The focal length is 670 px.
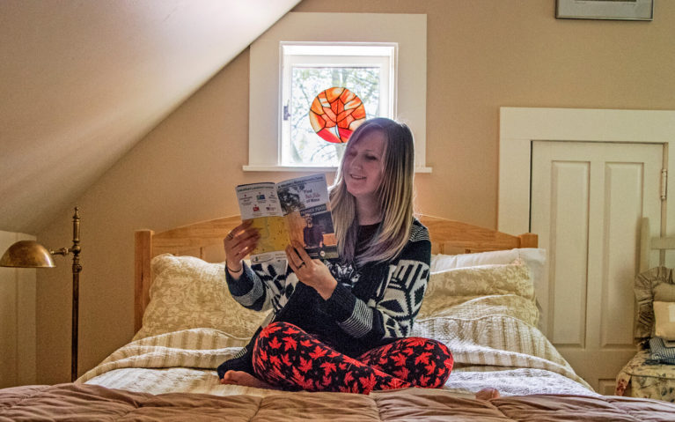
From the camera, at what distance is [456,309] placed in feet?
7.22

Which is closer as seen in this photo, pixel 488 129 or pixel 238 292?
pixel 238 292

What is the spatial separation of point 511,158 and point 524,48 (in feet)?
1.55

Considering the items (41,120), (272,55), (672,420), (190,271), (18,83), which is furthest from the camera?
(272,55)

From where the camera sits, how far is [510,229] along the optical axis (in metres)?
2.81

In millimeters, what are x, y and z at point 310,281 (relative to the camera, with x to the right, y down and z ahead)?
(-64, 166, 1584)

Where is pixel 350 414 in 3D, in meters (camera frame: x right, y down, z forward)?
(0.02, 0.36, 1.20)

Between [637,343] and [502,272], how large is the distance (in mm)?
901

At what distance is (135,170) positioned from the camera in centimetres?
280

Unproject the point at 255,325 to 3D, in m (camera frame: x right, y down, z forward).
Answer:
(-0.27, 0.38, 2.22)

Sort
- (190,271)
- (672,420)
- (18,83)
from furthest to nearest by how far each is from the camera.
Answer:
(190,271) > (18,83) > (672,420)

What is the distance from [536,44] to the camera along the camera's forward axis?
2.87 meters

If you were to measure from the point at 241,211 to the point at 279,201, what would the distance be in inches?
4.1

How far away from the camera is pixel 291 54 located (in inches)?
116

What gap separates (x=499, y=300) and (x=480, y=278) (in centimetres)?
11

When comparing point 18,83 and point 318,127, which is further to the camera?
point 318,127

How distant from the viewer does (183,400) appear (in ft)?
4.18

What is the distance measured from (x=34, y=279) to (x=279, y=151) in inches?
44.6

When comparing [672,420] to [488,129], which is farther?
[488,129]

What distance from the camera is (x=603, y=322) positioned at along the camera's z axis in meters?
2.83

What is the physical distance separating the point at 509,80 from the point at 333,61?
2.51 feet

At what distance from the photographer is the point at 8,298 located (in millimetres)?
2529

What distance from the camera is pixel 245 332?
219 cm
